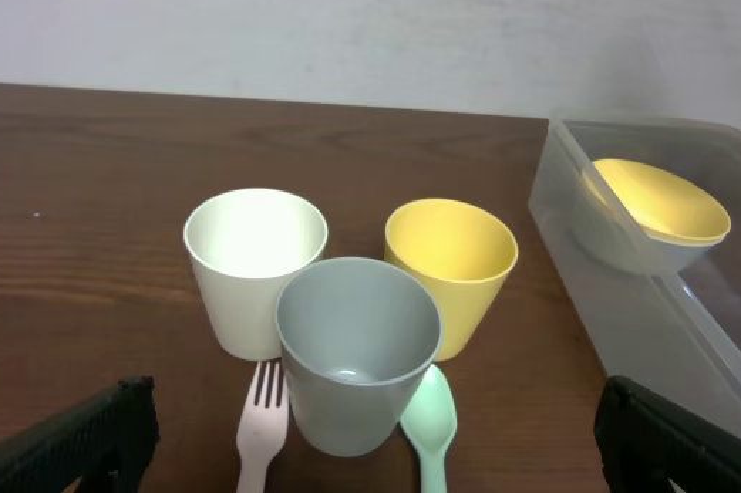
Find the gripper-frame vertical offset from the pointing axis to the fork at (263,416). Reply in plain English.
The TCP, moving up or down in the gripper frame to center on the fork at (263,416), needs to go 12.6 cm down.
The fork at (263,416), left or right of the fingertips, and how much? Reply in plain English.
Roughly 5.8 cm to the left for the fork at (263,416).
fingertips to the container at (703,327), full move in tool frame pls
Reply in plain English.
Using the gripper's own axes, the move from the fingertips to the container at (703,327) is 15.7 cm to the right, 6.0 cm down and 10.5 cm forward.
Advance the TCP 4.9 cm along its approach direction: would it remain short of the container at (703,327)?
Yes
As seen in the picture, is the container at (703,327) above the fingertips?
Yes.
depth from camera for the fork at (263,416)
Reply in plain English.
It's about 25.2 cm away.
